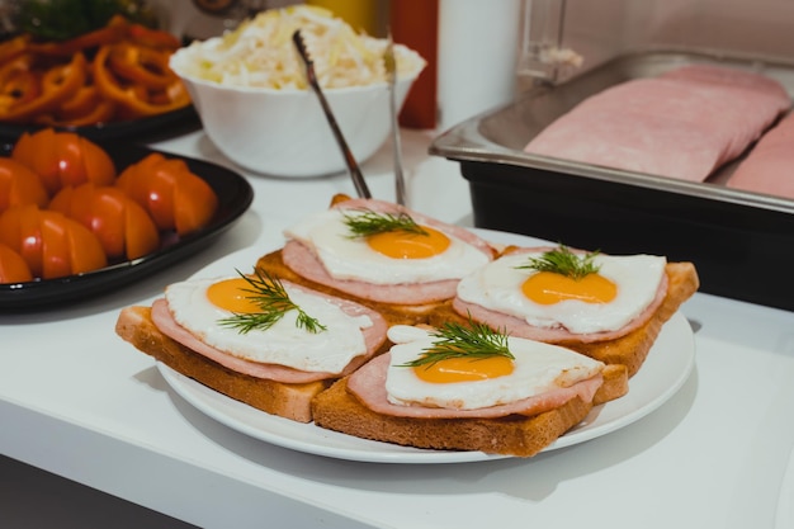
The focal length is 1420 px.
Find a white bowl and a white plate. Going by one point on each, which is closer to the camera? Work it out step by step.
White bowl: pixel (292, 123), depth ≈ 95.4 cm
White plate: pixel (348, 447), depth ≈ 61.4 cm
Compare the depths: 61.4 < 95.4
Closer: white plate
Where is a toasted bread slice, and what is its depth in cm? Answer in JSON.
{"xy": [459, 430], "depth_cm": 60.5}
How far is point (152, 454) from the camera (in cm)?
64.8
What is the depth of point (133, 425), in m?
0.666
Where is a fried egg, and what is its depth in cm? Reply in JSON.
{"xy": [480, 373], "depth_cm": 61.6}
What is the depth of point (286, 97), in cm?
93.7
